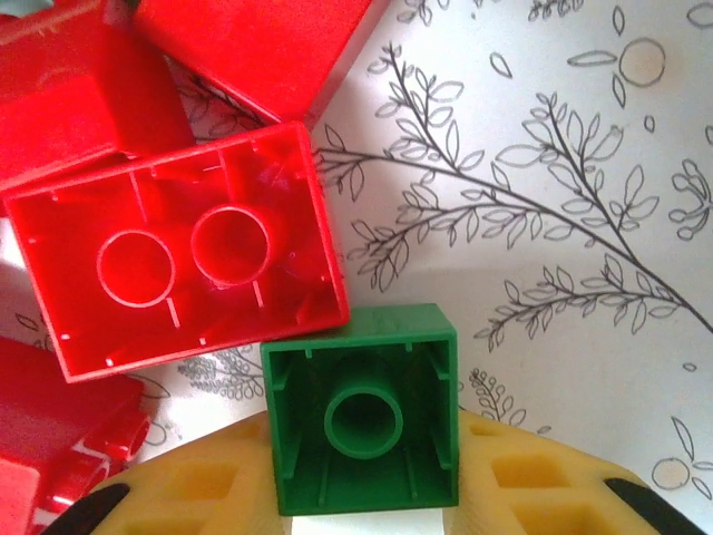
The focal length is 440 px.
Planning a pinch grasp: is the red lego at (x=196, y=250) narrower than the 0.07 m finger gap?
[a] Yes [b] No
a
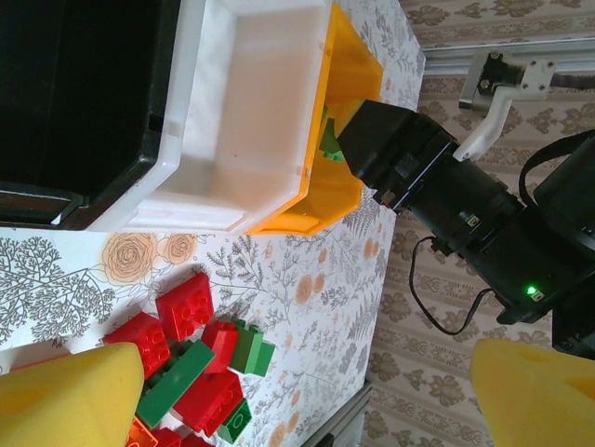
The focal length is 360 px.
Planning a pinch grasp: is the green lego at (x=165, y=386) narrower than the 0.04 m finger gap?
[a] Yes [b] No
a
